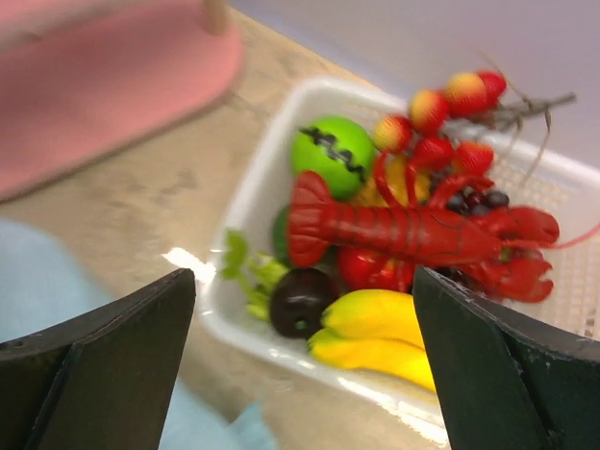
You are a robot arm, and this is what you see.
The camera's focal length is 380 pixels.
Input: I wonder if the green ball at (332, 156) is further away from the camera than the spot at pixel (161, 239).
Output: No
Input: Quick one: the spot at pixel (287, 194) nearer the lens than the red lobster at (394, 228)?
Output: No
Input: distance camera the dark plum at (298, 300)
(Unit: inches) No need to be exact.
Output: 12 in
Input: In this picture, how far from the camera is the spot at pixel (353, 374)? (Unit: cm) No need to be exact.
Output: 28 cm
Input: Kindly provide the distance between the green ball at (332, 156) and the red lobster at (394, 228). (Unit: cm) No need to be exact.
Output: 8 cm
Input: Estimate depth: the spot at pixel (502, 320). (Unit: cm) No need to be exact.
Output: 9 cm
